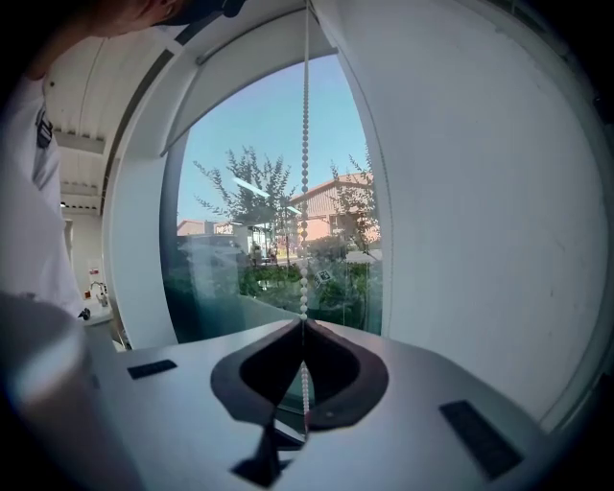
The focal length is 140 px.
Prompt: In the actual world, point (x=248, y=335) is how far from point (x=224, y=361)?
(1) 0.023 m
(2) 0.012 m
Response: 1

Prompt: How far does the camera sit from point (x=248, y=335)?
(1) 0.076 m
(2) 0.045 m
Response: 1

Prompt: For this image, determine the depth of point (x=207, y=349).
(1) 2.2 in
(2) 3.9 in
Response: 1

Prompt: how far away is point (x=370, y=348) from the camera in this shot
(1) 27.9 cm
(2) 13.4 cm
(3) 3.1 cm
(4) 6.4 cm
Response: 4

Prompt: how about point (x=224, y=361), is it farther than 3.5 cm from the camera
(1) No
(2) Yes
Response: 2

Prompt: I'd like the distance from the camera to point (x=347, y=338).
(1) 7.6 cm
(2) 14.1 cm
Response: 1

